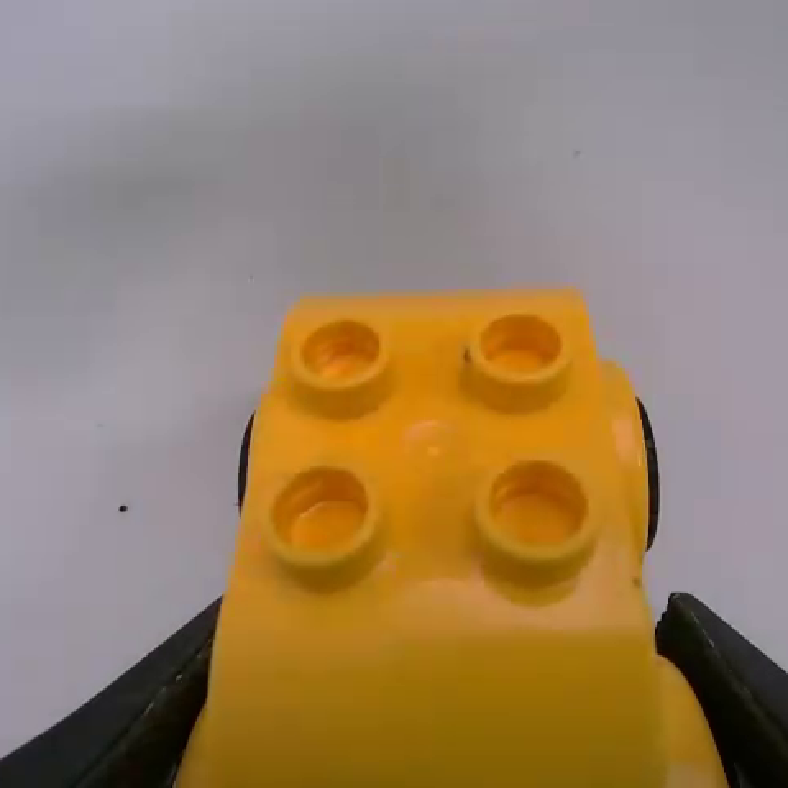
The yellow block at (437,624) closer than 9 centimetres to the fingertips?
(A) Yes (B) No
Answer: (A) Yes
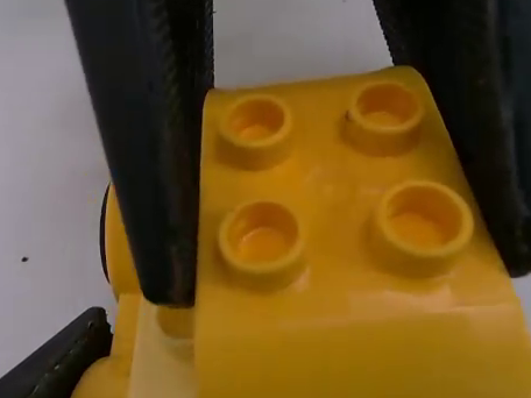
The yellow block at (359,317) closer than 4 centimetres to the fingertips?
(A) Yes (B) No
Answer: (B) No
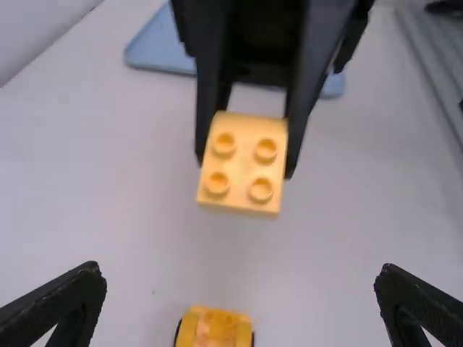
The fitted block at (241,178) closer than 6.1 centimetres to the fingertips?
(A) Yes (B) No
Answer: (A) Yes
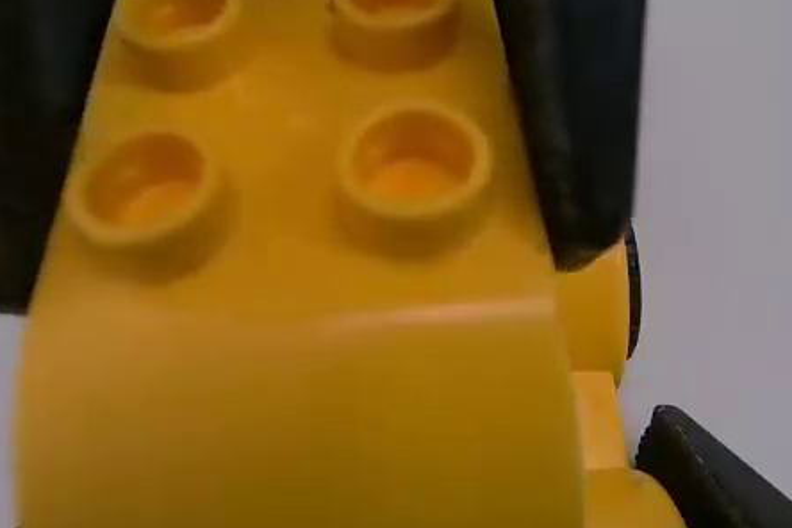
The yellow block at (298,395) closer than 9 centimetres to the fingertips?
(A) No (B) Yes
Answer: (B) Yes
